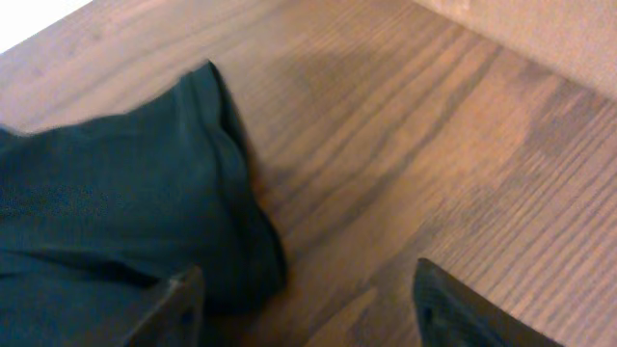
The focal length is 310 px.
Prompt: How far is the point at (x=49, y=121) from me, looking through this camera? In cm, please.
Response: 21 centimeters

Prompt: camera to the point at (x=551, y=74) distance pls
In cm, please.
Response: 17 centimeters

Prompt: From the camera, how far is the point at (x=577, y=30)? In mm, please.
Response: 151 millimeters

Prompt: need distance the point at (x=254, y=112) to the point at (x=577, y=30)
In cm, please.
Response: 17 centimeters

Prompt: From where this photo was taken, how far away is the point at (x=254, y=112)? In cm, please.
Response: 19 centimeters

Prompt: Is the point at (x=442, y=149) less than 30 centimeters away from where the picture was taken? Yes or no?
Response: yes

